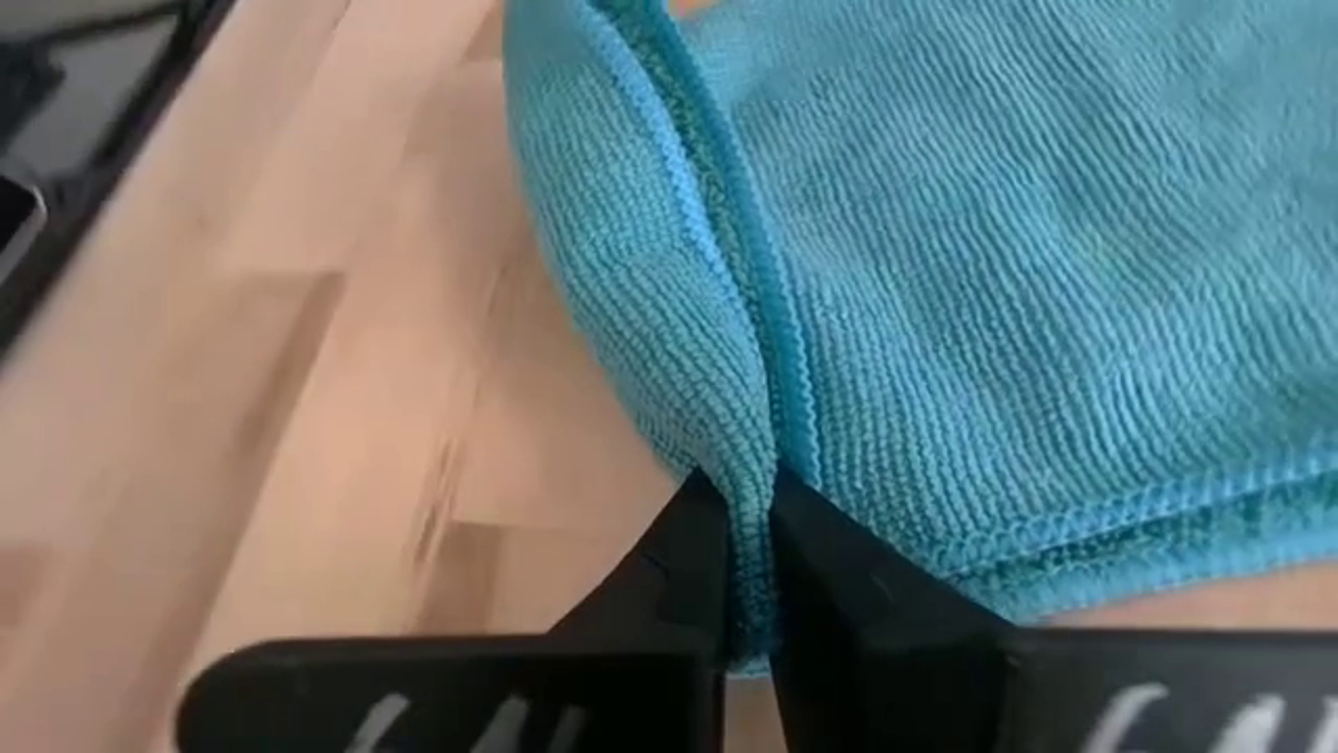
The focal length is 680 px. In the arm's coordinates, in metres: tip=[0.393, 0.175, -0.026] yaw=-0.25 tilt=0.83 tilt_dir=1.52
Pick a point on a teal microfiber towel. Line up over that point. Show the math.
Teal microfiber towel: pixel (935, 222)
Where the gripper would land: (741, 494)
Error right in the picture ≈ 0.038 m
Error up in the picture ≈ 0.052 m
Picture right, in the arm's axes = (cos(yaw), sin(yaw)) = (cos(-0.25), sin(-0.25)) = (0.969, -0.247)
Picture up, in the arm's axes = (-sin(yaw), cos(yaw)) = (0.247, 0.969)
Move = error right × picture right + error up × picture up = 0.038 × (0.969, -0.247) + 0.052 × (0.247, 0.969) = (0.050, 0.041) m
Goal = tip + move = (0.393, 0.175) + (0.050, 0.041) = (0.443, 0.216) m
Distance to move = √(0.050² + 0.041²) = 0.065 m
Lined up to begin with (within 0.02 m)? 0.065 ≥ 0.02, so no
